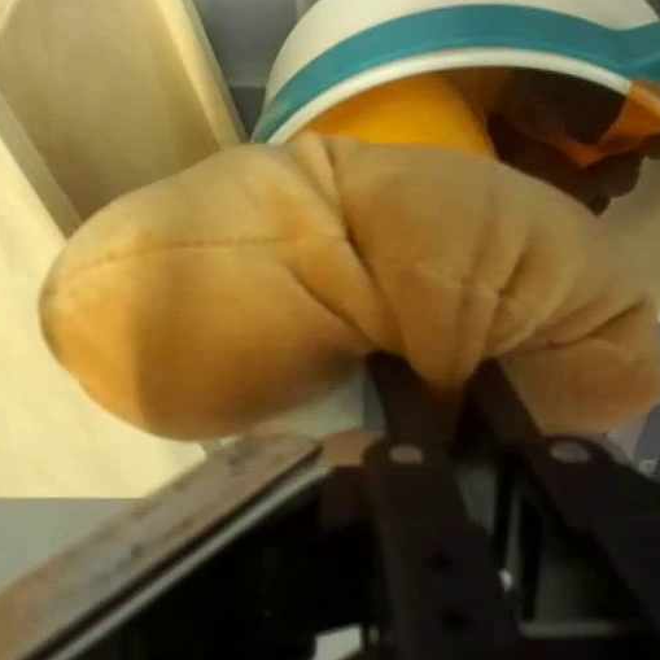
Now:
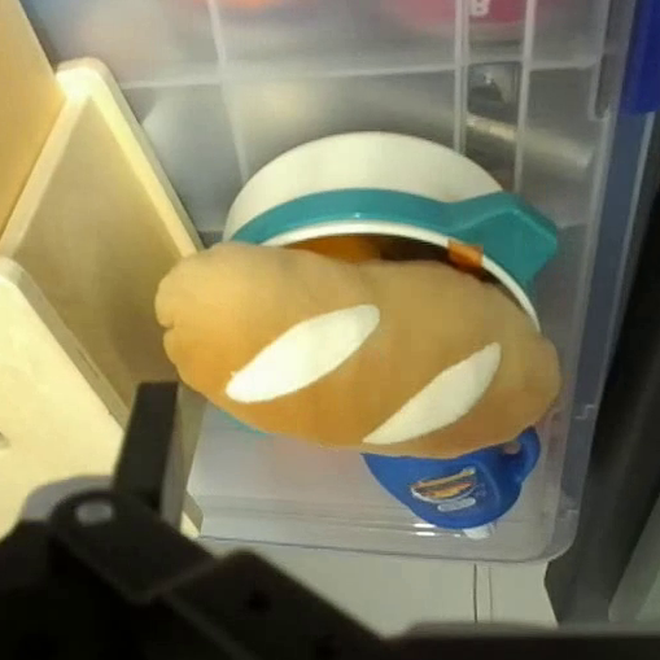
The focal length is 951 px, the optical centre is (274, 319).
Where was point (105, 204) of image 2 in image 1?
[111, 24]
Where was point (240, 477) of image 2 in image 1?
hidden
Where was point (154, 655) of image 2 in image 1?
on the gripper
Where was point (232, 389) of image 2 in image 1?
hidden
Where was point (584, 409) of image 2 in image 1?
out of view
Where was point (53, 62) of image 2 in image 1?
out of view
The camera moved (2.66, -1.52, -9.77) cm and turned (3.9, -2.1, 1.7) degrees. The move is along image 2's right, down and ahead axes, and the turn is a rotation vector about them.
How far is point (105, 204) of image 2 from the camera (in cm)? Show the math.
Match in image 1: (111, 24)
Lens distortion: small
Without the rotation = (111, 24) rotated by (-3.9, 2.1, -1.7) degrees = (142, 99)
Parallax in y = 99 − 204 = -105 px
Pixels from centre = 99 − 319 = -220 px
Depth = (focal length × move down − pixels from centre × move ahead) / parallax = (951 × (-1.52) − (-220) × (-9.77)) / (-105) = (-1445.52 − 2149.4) / (-105) = -3594.92 / (-105) = 34.2 cm
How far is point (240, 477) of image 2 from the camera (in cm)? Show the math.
Match in image 1: hidden, so can't triangulate
Depth ≈ 55.7 cm
